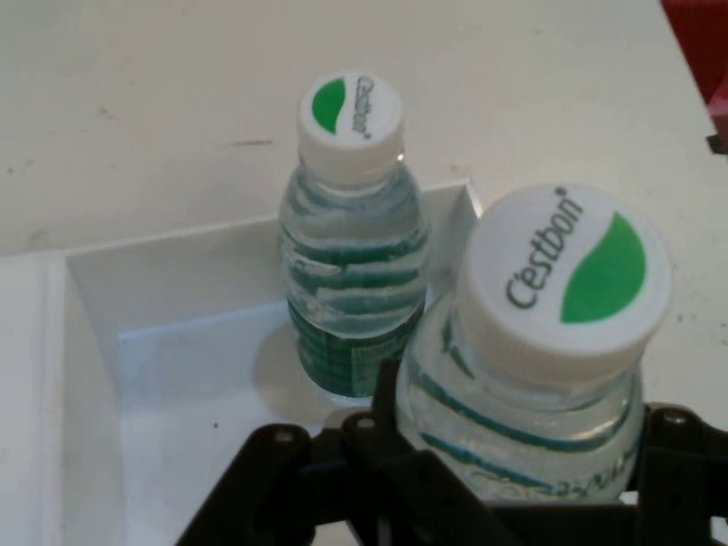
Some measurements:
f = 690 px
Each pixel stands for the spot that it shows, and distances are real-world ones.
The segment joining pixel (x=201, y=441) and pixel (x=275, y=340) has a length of 6.5 centimetres.
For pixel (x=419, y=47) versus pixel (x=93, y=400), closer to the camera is pixel (x=93, y=400).
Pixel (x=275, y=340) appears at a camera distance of 37.6 centimetres.
